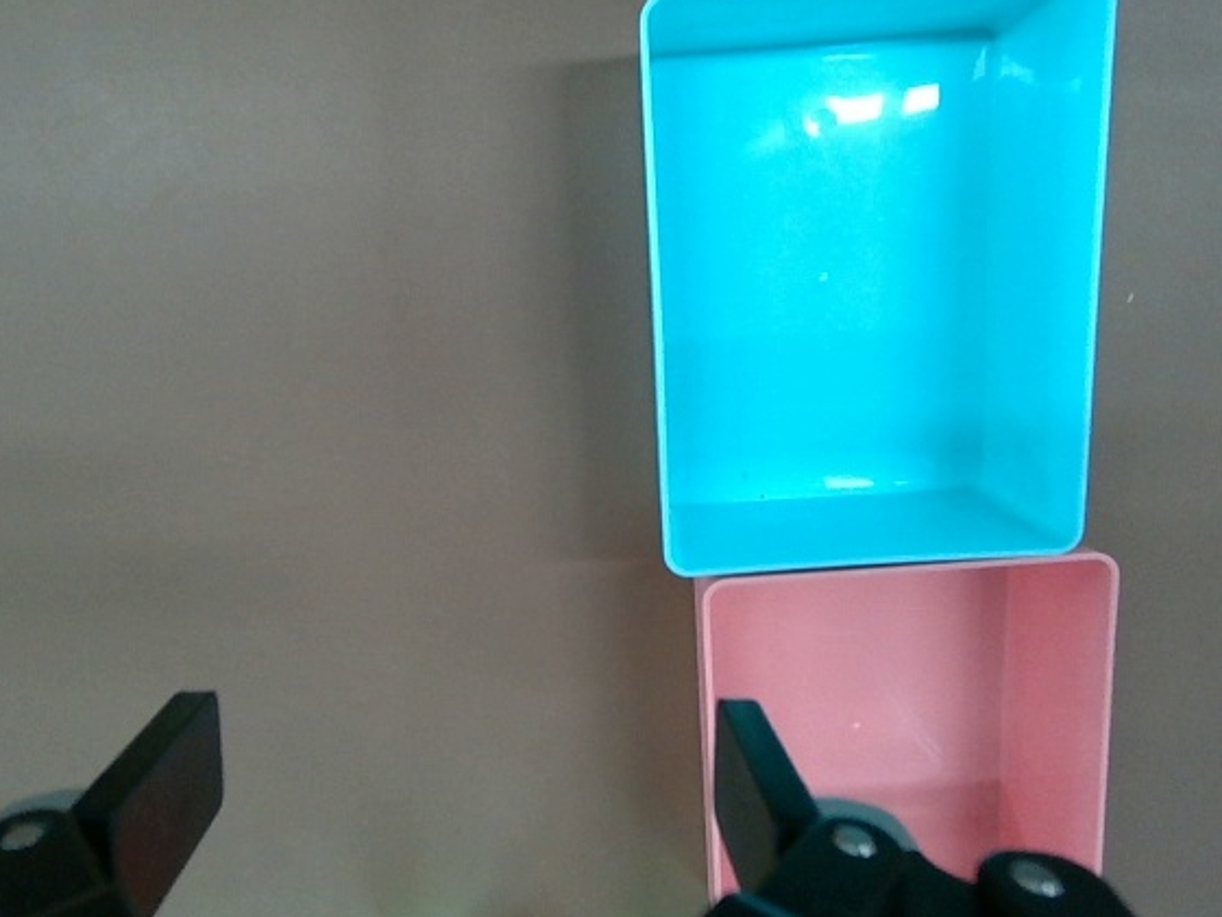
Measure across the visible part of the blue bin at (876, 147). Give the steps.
Actual size ≈ 25.2 cm
Edges: (651, 277), (1099, 256)
Apparent size = √((1099 − 651)² + (277 − 256)²) = 448 px
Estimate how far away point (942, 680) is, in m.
0.607
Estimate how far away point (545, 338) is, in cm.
57.0
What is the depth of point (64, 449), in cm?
59.7
